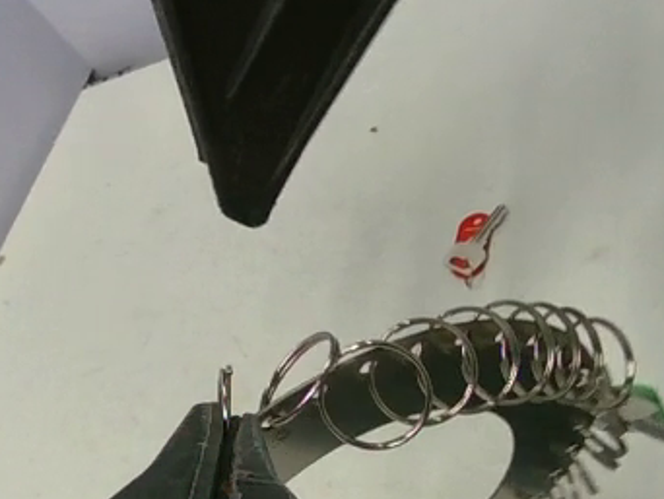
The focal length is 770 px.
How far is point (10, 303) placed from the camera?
0.75 meters

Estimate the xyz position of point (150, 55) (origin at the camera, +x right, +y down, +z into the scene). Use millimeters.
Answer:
(-228, -241, 968)

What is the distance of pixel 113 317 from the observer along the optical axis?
644mm

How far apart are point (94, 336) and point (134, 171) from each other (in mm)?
201

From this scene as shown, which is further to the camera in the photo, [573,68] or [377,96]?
[377,96]

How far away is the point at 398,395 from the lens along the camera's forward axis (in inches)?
6.24

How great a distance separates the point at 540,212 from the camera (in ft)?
1.59

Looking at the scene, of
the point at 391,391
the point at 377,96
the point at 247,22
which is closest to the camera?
the point at 391,391

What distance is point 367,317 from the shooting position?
1.652ft

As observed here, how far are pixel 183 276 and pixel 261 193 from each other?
42.4 cm

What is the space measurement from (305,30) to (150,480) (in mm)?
134

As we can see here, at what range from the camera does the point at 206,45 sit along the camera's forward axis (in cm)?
20.2

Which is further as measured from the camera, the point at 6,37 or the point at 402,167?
the point at 6,37

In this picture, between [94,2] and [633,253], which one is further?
[94,2]

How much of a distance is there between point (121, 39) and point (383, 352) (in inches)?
35.01

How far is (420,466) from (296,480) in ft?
0.26

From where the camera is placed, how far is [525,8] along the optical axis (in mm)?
609

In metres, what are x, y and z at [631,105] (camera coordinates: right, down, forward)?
(0.182, -0.086, 0.501)

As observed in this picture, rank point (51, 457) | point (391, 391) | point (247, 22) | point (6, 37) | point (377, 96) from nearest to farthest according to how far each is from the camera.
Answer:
1. point (391, 391)
2. point (247, 22)
3. point (51, 457)
4. point (377, 96)
5. point (6, 37)

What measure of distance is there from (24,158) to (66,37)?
0.593 ft

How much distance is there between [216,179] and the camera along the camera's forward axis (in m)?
0.22

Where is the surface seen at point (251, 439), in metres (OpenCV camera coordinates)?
(-0.013, 0.031, 0.120)

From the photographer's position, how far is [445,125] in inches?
22.67
